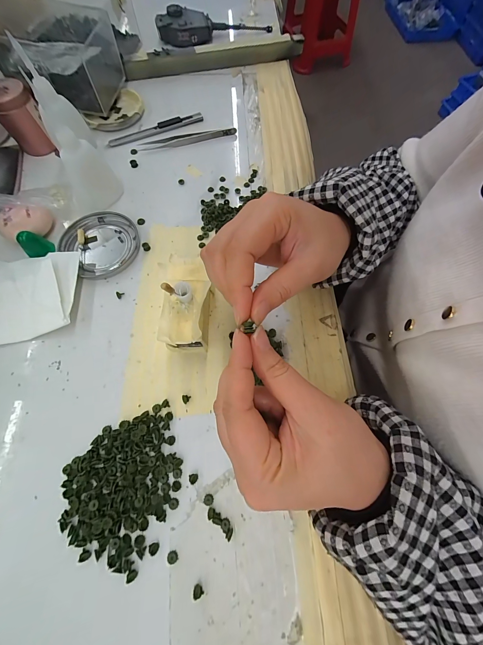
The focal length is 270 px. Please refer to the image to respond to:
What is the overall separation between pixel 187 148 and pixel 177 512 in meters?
0.386

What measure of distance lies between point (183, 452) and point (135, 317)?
0.127 metres

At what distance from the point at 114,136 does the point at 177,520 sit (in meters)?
0.426

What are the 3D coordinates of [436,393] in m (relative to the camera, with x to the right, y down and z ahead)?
(0.136, 0.047, 0.185)

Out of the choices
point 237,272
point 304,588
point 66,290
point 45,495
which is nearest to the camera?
point 237,272

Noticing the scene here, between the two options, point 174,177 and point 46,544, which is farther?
point 174,177

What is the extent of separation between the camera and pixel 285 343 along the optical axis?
0.829 ft

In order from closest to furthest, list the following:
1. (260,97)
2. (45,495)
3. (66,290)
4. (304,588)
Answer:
(304,588)
(45,495)
(66,290)
(260,97)

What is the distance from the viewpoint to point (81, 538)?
213 millimetres

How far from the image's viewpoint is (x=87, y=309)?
26.9 centimetres

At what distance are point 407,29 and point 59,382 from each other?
2.888 m

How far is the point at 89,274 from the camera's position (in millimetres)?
280

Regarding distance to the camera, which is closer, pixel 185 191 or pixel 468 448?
pixel 468 448

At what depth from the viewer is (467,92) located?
51.44 inches

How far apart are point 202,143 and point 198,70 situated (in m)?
0.159

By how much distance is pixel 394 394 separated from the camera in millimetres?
250

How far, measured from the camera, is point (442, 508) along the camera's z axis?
0.504ft

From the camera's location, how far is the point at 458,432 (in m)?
0.174

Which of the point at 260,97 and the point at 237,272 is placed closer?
the point at 237,272

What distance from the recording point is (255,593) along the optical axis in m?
0.204

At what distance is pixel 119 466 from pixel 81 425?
4.8 centimetres

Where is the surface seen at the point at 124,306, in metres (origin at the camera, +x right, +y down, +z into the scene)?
(-0.112, -0.020, 0.270)

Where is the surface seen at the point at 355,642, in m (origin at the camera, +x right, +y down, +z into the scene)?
(0.072, 0.196, 0.186)
